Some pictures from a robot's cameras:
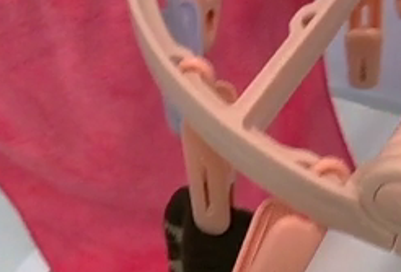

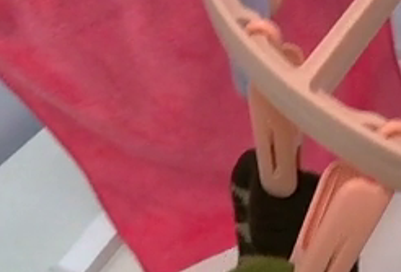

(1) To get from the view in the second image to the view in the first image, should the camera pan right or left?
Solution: right
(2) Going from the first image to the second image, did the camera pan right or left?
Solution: left
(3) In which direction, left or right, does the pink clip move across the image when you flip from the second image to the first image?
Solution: left
